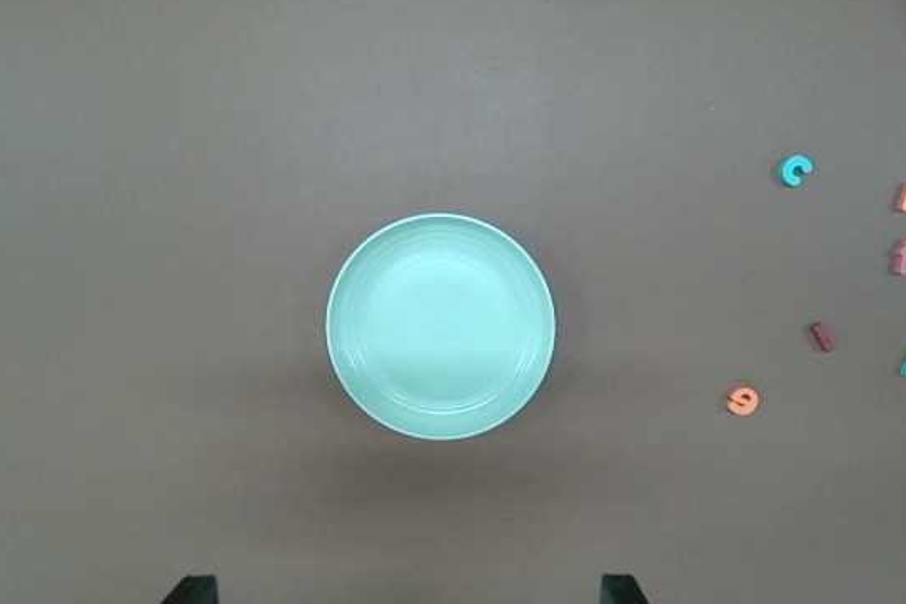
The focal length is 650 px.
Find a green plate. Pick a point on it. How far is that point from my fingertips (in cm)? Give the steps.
Where the fingertips would meet: at (411, 588), depth ≈ 16.4 cm
Green plate: at (441, 311), depth ≈ 57.2 cm
Forward = object depth - fingertip depth = 57.2 - 16.4 = 40.8 cm
Right of the fingertips ≈ 0.1 cm
Down from the fingertips ≈ -9.2 cm
Total distance = √(forward² + right² + down²) = √(40.8² + 0.1² + (-9.2)²) = 41.8 cm
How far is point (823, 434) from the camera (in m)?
0.60
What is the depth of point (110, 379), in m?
0.59
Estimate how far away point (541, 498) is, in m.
0.61
